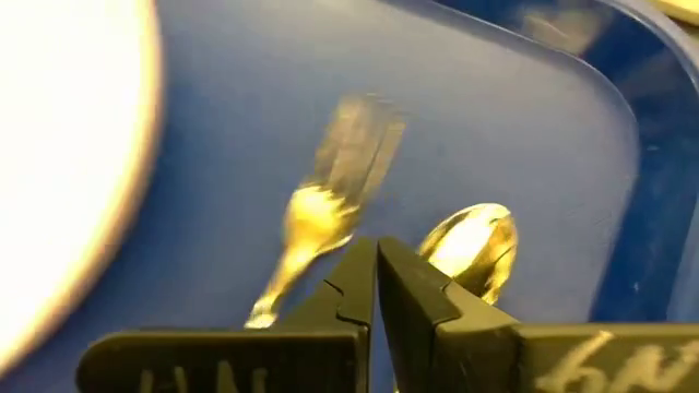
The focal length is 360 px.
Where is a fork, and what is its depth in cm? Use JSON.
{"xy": [355, 152], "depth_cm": 15.2}
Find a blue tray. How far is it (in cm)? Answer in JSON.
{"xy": [552, 131], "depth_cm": 15.2}
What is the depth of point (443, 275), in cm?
7.8
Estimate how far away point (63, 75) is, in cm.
14.9
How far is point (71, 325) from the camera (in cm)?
14.0
